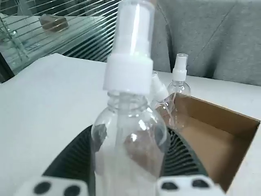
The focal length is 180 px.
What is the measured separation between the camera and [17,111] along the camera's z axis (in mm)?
470

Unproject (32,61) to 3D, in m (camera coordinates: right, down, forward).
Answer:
(-0.383, -0.137, 0.692)

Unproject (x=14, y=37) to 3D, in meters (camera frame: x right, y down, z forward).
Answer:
(-0.419, -0.215, 0.645)

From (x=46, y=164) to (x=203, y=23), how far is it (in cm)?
46.1

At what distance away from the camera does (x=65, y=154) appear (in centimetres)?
9.0

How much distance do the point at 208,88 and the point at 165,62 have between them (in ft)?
0.50

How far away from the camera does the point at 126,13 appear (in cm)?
9.0

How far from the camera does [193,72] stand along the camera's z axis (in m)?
0.55

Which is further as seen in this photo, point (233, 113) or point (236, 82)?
point (236, 82)

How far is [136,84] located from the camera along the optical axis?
0.09 meters

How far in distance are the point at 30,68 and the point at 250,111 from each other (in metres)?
0.68

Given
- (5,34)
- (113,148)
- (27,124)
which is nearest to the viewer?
(113,148)

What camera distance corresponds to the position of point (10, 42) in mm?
634

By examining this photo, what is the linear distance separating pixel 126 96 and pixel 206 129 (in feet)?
1.08

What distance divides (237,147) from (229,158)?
3.1cm

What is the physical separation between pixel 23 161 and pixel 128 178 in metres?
0.34

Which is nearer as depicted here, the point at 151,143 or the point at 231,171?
the point at 151,143

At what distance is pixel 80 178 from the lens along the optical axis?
82 millimetres

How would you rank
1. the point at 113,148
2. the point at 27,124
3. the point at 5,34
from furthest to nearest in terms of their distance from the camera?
the point at 5,34 > the point at 27,124 > the point at 113,148

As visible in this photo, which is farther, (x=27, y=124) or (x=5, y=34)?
(x=5, y=34)

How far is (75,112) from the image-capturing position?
439 millimetres

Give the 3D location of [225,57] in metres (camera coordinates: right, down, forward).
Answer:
(0.230, -0.102, 0.464)

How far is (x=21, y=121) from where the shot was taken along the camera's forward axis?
0.44 metres
